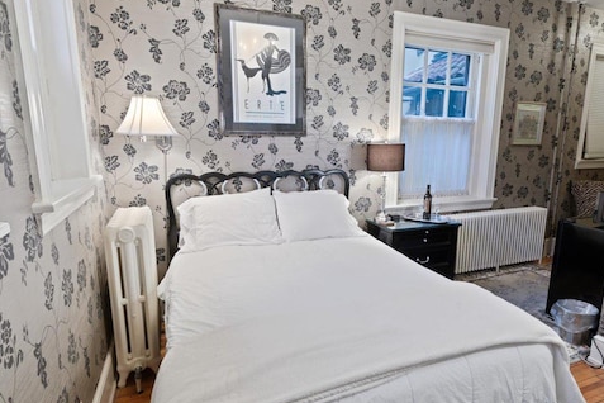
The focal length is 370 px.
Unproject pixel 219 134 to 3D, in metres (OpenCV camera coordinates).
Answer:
(-0.60, -0.49, 2.73)

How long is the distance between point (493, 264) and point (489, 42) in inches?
84.9

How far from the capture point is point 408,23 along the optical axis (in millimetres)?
3035

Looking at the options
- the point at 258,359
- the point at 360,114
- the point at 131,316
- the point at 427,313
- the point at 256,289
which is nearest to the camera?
the point at 258,359

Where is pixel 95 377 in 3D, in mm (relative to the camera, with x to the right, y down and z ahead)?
(-1018, 873, 1883)

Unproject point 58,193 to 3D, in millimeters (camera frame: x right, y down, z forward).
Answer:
(-911, -31, 1440)

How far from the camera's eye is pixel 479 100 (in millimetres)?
3500

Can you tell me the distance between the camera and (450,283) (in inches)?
69.1

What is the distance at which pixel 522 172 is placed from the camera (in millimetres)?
3778

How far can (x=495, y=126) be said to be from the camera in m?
3.49

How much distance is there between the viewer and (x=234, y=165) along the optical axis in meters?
2.80

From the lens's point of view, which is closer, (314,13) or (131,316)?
(131,316)

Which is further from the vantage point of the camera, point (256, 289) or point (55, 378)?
point (256, 289)

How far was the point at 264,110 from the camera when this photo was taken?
2.78 meters

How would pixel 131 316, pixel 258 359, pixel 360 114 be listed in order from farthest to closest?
pixel 360 114 > pixel 131 316 > pixel 258 359

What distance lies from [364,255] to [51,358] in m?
1.51

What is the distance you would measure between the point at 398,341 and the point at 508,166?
318 cm

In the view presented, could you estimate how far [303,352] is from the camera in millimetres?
1203

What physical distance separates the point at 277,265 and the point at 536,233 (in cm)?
310

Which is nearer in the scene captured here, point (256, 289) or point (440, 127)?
point (256, 289)

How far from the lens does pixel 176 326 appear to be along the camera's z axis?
4.90 ft

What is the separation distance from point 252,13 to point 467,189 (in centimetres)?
263

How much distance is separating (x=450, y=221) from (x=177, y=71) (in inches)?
96.5
